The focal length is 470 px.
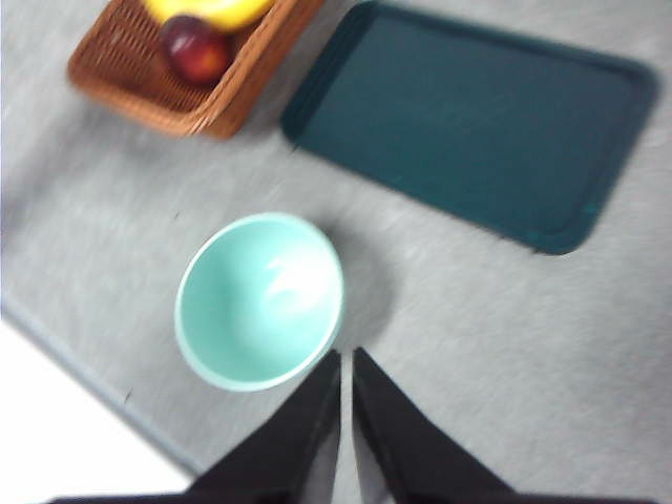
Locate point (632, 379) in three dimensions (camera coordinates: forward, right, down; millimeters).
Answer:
(288, 175, 78)

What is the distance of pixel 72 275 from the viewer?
0.44m

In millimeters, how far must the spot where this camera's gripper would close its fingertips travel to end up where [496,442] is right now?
218

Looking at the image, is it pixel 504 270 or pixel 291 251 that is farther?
pixel 291 251

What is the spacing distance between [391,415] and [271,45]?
1.303ft

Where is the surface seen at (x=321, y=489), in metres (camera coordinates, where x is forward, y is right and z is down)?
(0.090, -0.004, 0.045)

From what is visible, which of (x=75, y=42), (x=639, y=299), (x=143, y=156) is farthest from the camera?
(x=75, y=42)

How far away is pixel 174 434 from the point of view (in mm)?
360

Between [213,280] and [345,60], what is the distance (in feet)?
0.77

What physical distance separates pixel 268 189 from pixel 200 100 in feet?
0.41

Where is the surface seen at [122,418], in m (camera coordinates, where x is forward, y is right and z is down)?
(0.377, -0.176, 0.133)

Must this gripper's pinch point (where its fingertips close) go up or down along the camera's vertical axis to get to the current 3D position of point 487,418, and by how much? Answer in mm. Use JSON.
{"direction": "down", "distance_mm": 78}

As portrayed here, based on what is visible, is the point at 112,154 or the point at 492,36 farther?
the point at 112,154

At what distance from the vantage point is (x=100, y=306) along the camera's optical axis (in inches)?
16.51

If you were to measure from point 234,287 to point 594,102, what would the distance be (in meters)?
0.30

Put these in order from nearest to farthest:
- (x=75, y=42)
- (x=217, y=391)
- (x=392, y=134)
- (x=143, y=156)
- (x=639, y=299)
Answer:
(x=639, y=299), (x=217, y=391), (x=392, y=134), (x=143, y=156), (x=75, y=42)

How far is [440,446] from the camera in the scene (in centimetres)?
7.7

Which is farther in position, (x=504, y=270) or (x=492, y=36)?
(x=492, y=36)

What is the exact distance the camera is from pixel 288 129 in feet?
1.38

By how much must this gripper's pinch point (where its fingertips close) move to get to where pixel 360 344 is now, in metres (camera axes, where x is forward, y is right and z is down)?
(0.220, 0.011, 0.039)

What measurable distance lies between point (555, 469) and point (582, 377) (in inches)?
2.27

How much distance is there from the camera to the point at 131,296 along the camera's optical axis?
16.28 inches

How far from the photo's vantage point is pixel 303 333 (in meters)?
0.36

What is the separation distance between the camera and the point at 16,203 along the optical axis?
1.620 ft

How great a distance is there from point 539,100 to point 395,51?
0.433 feet

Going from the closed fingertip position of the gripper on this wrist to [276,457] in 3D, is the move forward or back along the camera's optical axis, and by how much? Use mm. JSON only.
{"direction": "back", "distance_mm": 49}

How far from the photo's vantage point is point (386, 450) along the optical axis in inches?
2.99
